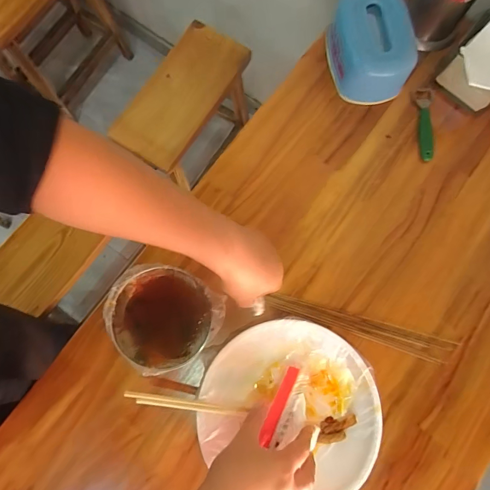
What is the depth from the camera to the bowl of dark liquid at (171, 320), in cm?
50.1
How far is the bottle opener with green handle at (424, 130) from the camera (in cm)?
59.5
